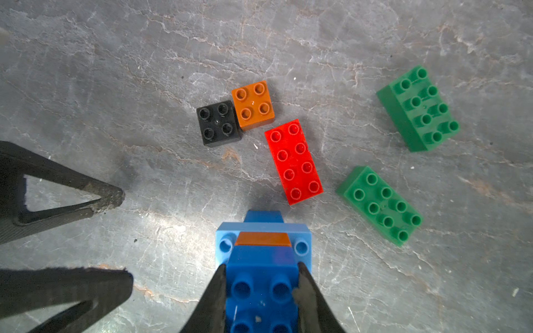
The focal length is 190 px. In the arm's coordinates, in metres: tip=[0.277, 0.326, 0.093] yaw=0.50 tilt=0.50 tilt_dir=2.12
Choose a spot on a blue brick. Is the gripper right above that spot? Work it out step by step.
Blue brick: pixel (261, 269)
Going straight down, the gripper lands at: (262, 272)
Error right in the image ≈ 0.000 m
Error up in the image ≈ 0.008 m
Image right, in the arm's axes = (cos(yaw), sin(yaw)) = (cos(0.50), sin(0.50)) = (0.878, 0.479)
Image up, in the arm's axes = (-sin(yaw), cos(yaw)) = (-0.479, 0.878)
Move = error right * image right + error up * image up = 0.000 * (0.878, 0.479) + 0.008 * (-0.479, 0.878) = (-0.004, 0.007) m
Target = tip + move = (0.277, 0.326) + (-0.004, 0.007) = (0.273, 0.333) m
Length of the move = sqrt((-0.004)^2 + 0.007^2) = 0.008 m
Lined up (within 0.02 m)? 0.008 < 0.02, so yes
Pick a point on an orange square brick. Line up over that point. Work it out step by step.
Orange square brick: pixel (252, 102)
Going straight down, the gripper lands at: (262, 272)
Error right in the image ≈ -0.011 m
Error up in the image ≈ 0.104 m
Image right, in the arm's axes = (cos(yaw), sin(yaw)) = (cos(0.50), sin(0.50)) = (0.878, 0.479)
Image up, in the arm's axes = (-sin(yaw), cos(yaw)) = (-0.479, 0.878)
Move = error right * image right + error up * image up = -0.011 * (0.878, 0.479) + 0.104 * (-0.479, 0.878) = (-0.059, 0.086) m
Target = tip + move = (0.277, 0.326) + (-0.059, 0.086) = (0.218, 0.412) m
Length of the move = sqrt((-0.059)^2 + 0.086^2) = 0.104 m
Already lined up (within 0.02 m)? 0.104 >= 0.02, so no
